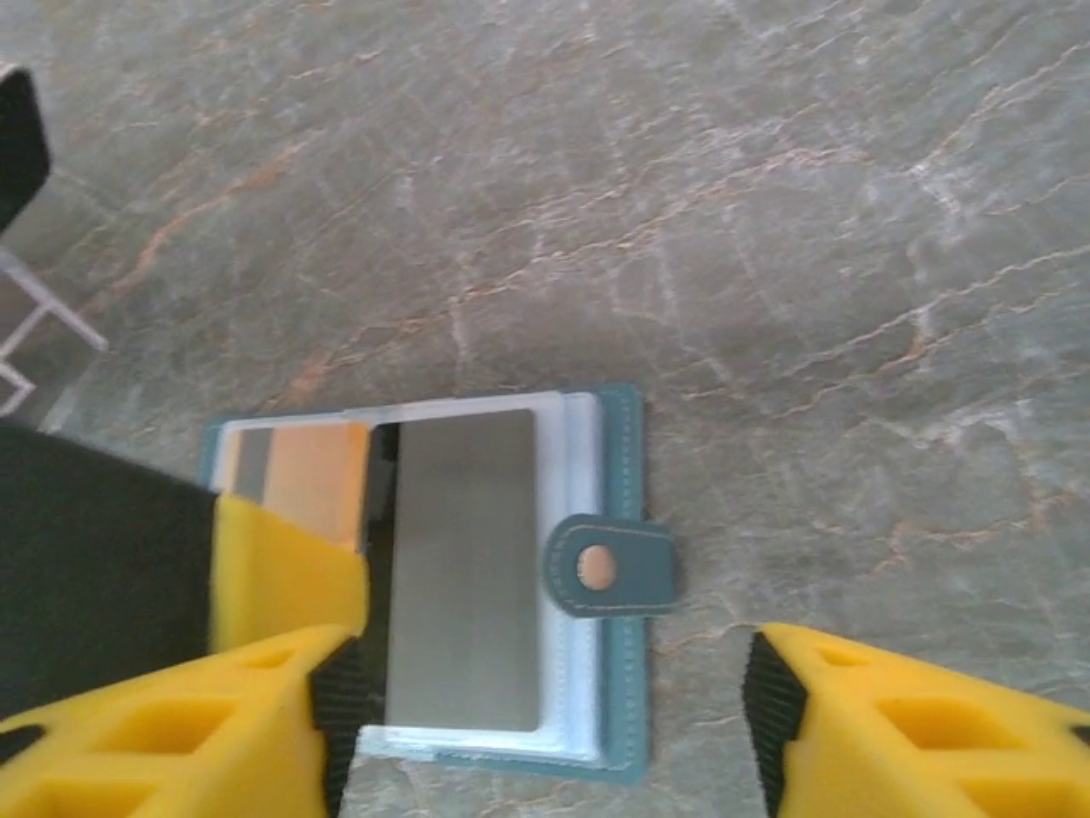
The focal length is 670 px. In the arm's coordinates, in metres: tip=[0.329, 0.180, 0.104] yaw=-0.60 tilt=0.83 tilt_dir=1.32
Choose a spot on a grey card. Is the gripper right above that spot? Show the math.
Grey card: at (464, 571)
Where the gripper would land: (675, 638)
Offset right in the image ≈ -0.057 m
Offset up in the image ≈ 0.017 m
Image right, in the arm's axes = (cos(yaw), sin(yaw)) = (cos(-0.60), sin(-0.60)) = (0.825, -0.565)
Image up, in the arm's axes = (-sin(yaw), cos(yaw)) = (0.565, 0.825)
Move = offset right * image right + offset up * image up = -0.057 * (0.825, -0.565) + 0.017 * (0.565, 0.825) = (-0.037, 0.046) m
New position = tip + move = (0.329, 0.180) + (-0.037, 0.046) = (0.292, 0.226) m
Distance to move = sqrt((-0.037)^2 + 0.046^2) = 0.059 m
Lined up (within 0.02 m)? 0.059 >= 0.02, so no
